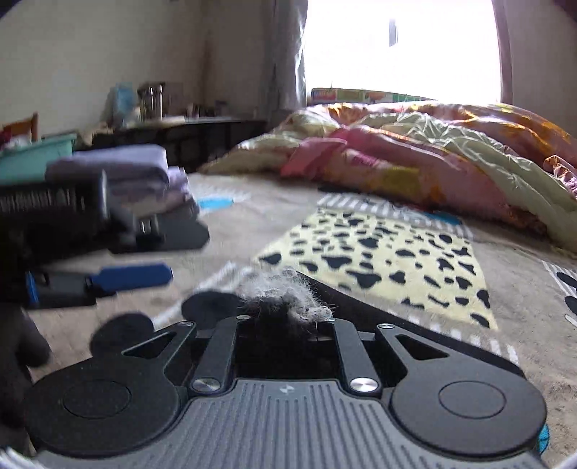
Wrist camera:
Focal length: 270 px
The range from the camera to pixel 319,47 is 142.9 cm.
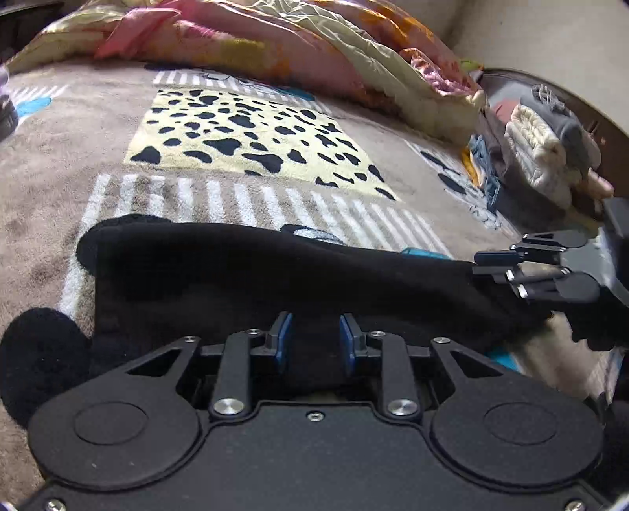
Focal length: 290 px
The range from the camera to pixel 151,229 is 13.8 cm.
